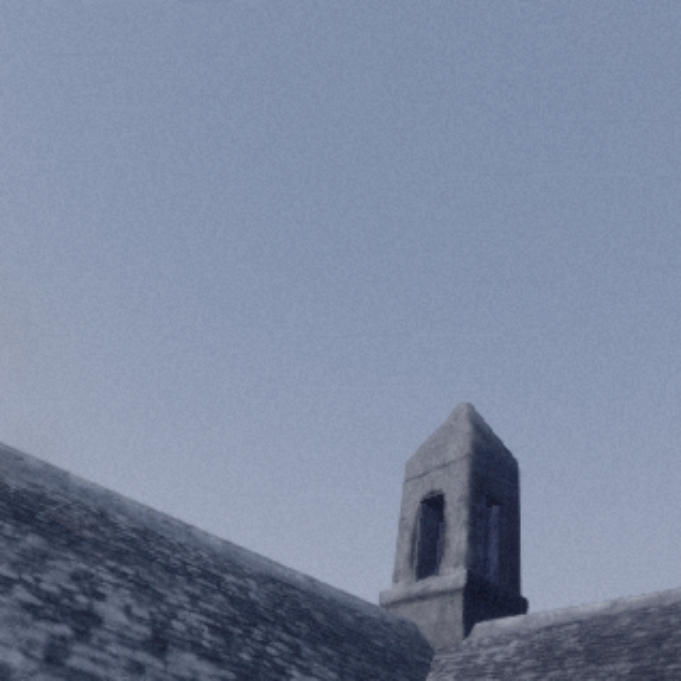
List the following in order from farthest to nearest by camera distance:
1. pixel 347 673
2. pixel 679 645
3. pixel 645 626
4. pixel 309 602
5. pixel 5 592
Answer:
pixel 309 602
pixel 347 673
pixel 645 626
pixel 679 645
pixel 5 592

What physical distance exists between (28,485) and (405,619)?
5673mm

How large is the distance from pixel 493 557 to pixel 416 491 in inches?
66.9

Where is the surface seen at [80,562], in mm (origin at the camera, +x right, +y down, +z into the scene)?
(-2534, 2117, 6817)

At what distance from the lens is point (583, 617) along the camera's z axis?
8.40m

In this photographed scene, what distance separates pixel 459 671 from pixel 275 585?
7.94 feet

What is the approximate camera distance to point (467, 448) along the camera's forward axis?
1158 centimetres

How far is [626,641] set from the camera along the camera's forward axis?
720 centimetres

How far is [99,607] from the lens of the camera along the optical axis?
20.7 ft

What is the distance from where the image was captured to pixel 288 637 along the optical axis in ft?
25.7

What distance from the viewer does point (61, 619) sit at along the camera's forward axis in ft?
19.1

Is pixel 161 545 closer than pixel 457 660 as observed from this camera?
Yes

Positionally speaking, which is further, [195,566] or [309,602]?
[309,602]

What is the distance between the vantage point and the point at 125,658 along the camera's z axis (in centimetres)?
584

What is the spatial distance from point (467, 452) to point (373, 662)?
4008 millimetres

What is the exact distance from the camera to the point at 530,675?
24.5 feet

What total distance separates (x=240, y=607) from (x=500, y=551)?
15.8 feet

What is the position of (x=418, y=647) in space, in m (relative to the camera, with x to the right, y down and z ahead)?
(1.03, 4.08, 9.68)

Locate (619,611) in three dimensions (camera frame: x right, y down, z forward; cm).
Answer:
(311, 298, 805)

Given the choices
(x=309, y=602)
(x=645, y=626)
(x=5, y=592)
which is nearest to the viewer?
(x=5, y=592)

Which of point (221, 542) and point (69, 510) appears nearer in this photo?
point (69, 510)

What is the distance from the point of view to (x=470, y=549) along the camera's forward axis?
10.6m

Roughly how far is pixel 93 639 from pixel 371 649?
4.03 m
